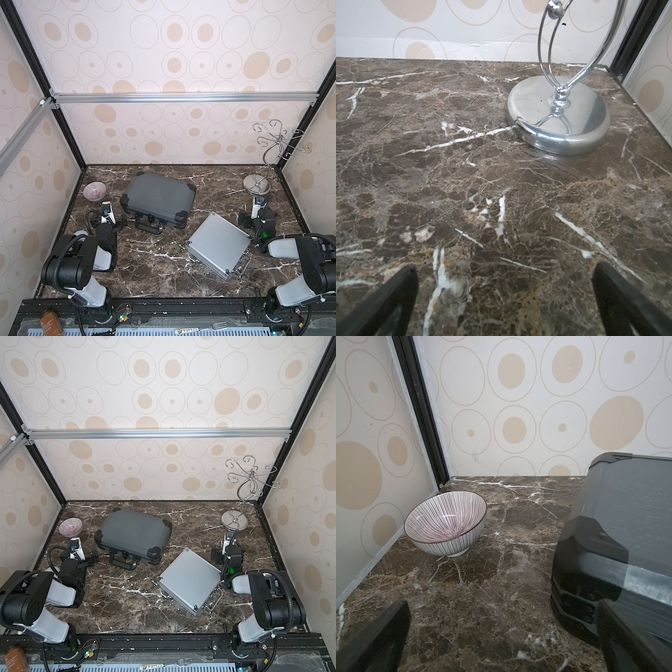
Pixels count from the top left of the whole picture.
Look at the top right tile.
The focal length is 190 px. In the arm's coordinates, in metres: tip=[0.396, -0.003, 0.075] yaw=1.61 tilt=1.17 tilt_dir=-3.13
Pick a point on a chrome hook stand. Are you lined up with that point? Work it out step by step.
Chrome hook stand: at (558, 122)
Spot straight below the gripper: (500, 296)
Offset right in the image: about 0.069 m
Offset up in the image: about 0.172 m
Image right, in the arm's axes = (cos(yaw), sin(yaw)) = (cos(1.61), sin(1.61)) = (-0.039, 0.999)
Image up, in the arm's axes = (-sin(yaw), cos(yaw)) = (-0.999, -0.039)
Move = offset right * image right + offset up * image up = 0.069 * (-0.039, 0.999) + 0.172 * (-0.999, -0.039) = (-0.175, 0.062) m
Target = tip + move = (0.396, -0.003) + (-0.175, 0.062) = (0.221, 0.059) m
Distance to move = sqrt((-0.175)^2 + 0.062^2) = 0.186 m
Lined up (within 0.02 m)? 0.186 >= 0.02, so no
